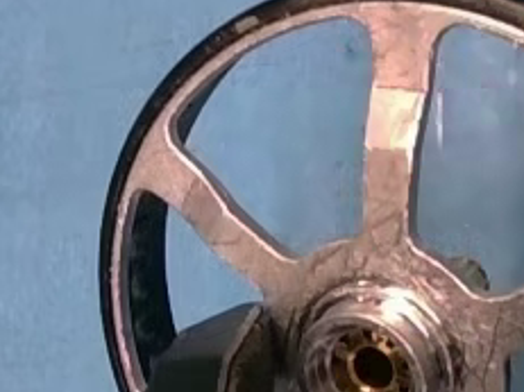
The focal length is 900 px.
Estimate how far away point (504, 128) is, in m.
0.189
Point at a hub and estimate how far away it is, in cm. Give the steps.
Pixel: (377, 377)
Edge pixels: (300, 361), (452, 361)
Size in pixels = 452 − 300 = 152 px
Real size ≈ 1.7 cm
Distance = focal length × real size ÷ size in pixels = 900 × 1.7 ÷ 152 = 10.1 cm
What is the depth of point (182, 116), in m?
0.106
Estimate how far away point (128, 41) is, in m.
0.227
